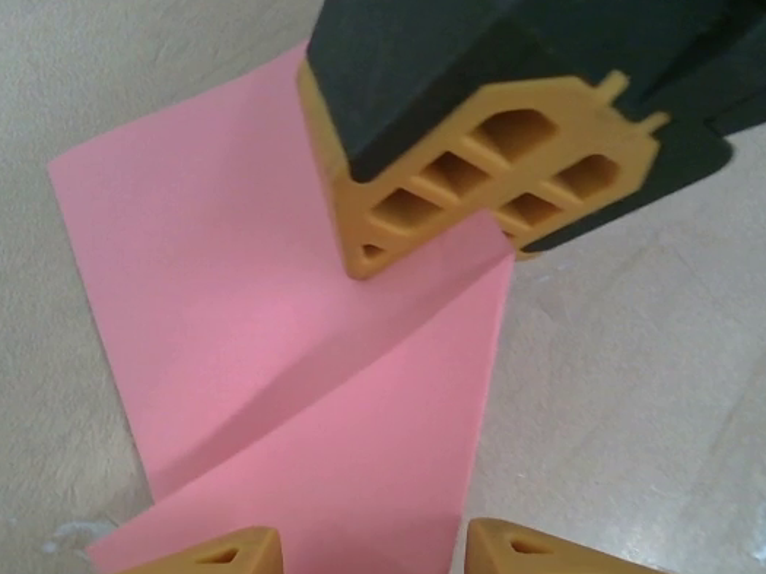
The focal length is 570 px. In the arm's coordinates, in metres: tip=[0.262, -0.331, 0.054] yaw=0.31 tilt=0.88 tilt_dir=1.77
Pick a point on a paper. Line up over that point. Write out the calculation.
Paper: pixel (301, 399)
Going straight down, the gripper lands at: (351, 555)
Error right in the picture ≈ -0.011 m
Error up in the picture ≈ 0.036 m
Picture right, in the arm's axes = (cos(yaw), sin(yaw)) = (cos(0.31), sin(0.31)) = (0.952, 0.305)
Picture up, in the arm's axes = (-sin(yaw), cos(yaw)) = (-0.305, 0.952)
Move = error right · picture right + error up · picture up = -0.011 · (0.952, 0.305) + 0.036 · (-0.305, 0.952) = (-0.021, 0.031) m
New position = tip + move = (0.262, -0.331) + (-0.021, 0.031) = (0.241, -0.300) m
Distance to move = √((-0.021)² + 0.031²) = 0.037 m
Lined up before the move (within 0.02 m)? 0.037 ≥ 0.02, so no
